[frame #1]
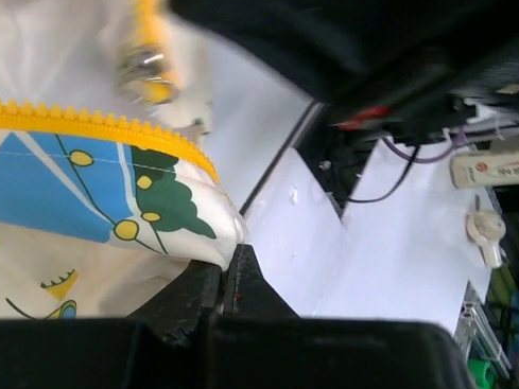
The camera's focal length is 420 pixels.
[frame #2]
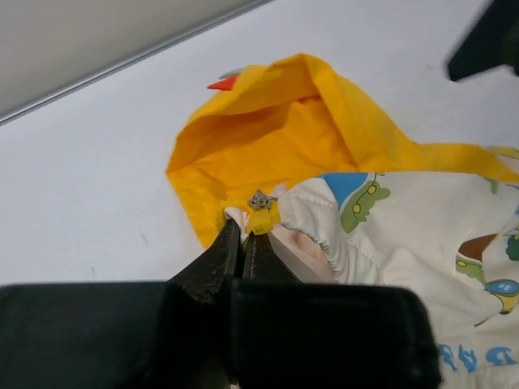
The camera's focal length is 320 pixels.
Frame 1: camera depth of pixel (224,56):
40.8 cm
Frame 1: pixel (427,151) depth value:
71.2 cm
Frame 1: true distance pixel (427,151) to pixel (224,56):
44.3 cm
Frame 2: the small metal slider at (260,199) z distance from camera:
13.6 cm
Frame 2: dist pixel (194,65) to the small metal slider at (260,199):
44.3 cm
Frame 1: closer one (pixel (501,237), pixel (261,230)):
pixel (261,230)
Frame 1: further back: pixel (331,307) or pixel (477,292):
pixel (477,292)
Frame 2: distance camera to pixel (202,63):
51.1 cm
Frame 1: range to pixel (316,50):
16.8 cm
